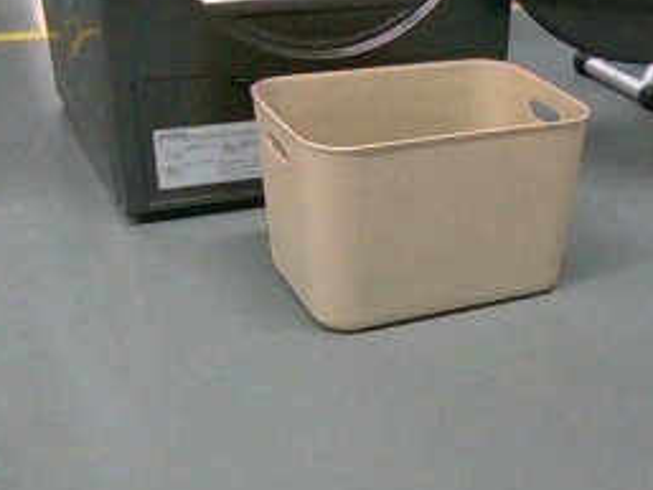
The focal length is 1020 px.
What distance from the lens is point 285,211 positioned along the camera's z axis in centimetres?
125.4

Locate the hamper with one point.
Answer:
(420, 191)

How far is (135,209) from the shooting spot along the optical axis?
1461 mm

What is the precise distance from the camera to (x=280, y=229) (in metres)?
1.277

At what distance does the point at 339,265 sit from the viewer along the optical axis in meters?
1.191

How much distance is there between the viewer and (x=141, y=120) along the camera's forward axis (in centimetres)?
141.3

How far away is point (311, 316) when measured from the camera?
4.160 feet
